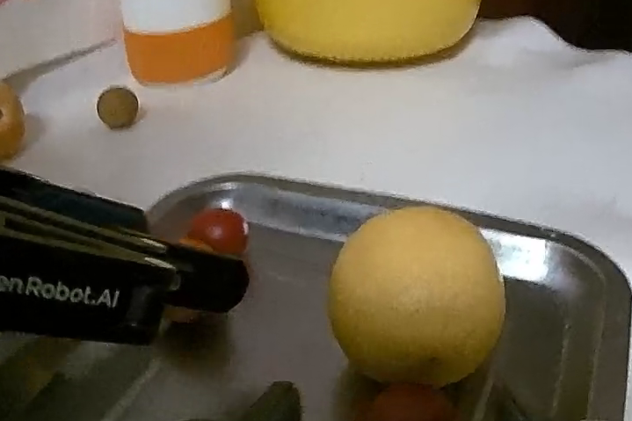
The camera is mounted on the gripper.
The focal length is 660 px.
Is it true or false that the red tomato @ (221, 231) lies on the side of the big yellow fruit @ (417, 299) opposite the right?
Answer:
True
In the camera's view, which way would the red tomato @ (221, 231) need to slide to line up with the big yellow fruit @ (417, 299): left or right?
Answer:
Right
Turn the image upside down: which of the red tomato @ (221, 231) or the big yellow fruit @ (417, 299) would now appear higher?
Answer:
The big yellow fruit
